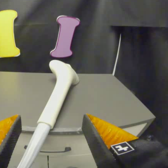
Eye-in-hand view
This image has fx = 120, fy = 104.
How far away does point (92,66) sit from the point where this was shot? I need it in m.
0.786 m
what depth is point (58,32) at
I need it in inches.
25.4 in
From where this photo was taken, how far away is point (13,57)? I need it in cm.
61.4 cm
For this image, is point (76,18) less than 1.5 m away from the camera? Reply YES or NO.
YES
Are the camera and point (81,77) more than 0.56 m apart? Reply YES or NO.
NO
